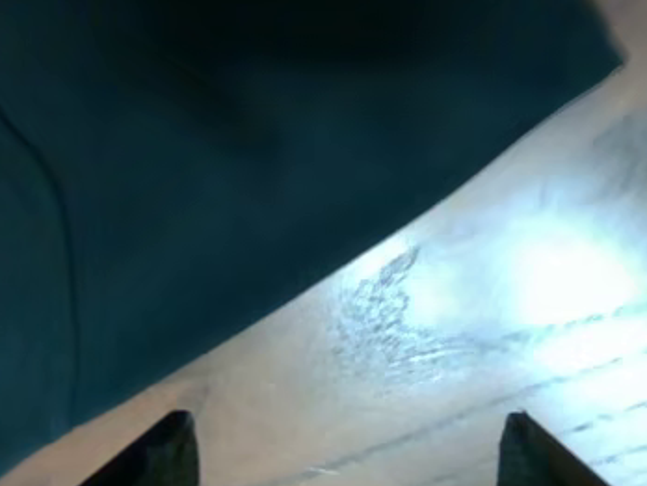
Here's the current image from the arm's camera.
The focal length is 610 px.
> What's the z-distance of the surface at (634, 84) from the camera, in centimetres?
Maybe 12.1 cm.
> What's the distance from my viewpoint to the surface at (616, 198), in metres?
The camera is 0.133 m from the surface at (616, 198).
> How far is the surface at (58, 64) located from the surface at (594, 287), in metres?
Around 0.135 m.
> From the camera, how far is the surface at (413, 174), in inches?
It's 5.4 in away.
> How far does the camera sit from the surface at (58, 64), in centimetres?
Around 13.4 cm.
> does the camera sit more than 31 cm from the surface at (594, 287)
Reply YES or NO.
NO
